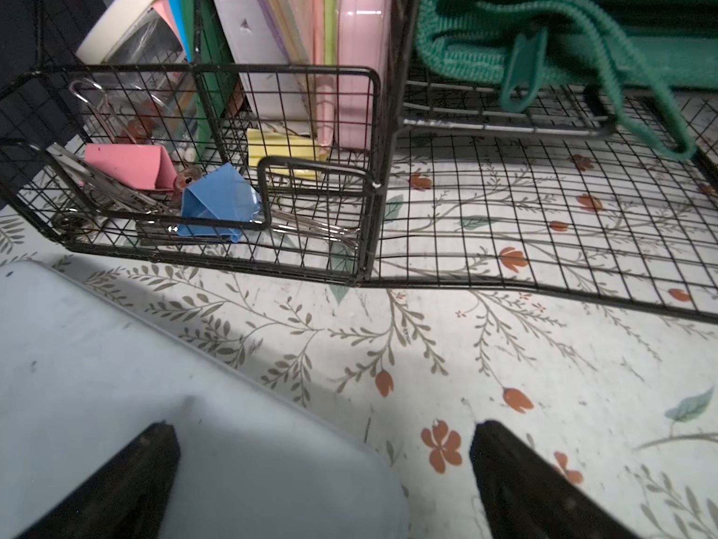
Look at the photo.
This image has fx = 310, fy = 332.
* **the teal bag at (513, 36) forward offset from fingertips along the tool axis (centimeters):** 5
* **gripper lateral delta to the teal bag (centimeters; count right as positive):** 6
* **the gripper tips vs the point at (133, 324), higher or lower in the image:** lower
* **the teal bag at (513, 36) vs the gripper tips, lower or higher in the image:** higher
